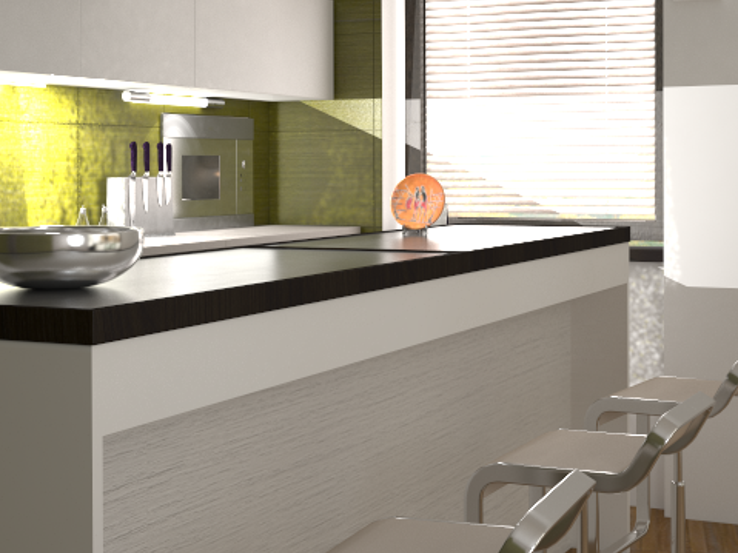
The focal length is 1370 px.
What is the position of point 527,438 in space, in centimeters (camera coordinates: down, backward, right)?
(52, -444, 51)

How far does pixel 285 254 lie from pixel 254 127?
265 cm

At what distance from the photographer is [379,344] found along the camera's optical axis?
2975 millimetres

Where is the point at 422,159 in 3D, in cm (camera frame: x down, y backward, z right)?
(-51, -591, 23)

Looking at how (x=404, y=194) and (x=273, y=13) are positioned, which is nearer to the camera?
(x=404, y=194)

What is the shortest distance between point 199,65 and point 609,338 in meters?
1.76

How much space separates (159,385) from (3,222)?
249 cm

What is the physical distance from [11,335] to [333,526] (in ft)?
4.24

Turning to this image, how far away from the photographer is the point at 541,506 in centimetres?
201

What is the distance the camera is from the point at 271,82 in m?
5.40

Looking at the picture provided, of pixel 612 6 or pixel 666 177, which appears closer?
pixel 666 177

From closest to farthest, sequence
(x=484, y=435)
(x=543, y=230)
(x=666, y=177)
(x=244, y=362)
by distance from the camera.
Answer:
(x=244, y=362)
(x=484, y=435)
(x=543, y=230)
(x=666, y=177)

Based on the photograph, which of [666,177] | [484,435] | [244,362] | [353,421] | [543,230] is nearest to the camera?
[244,362]

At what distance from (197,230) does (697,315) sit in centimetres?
200

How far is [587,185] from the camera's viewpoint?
5606 millimetres

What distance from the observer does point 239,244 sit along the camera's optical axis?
500 cm

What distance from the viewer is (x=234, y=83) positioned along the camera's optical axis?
5.16 meters

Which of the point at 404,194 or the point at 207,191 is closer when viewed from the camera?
the point at 404,194

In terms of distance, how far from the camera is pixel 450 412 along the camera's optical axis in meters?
3.86

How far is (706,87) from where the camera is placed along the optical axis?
5.05 m

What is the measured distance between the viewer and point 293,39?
5.54 m

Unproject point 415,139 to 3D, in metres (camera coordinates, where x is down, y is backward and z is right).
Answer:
(-0.60, -5.90, 0.20)

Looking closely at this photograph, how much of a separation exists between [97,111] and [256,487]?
2.40 metres
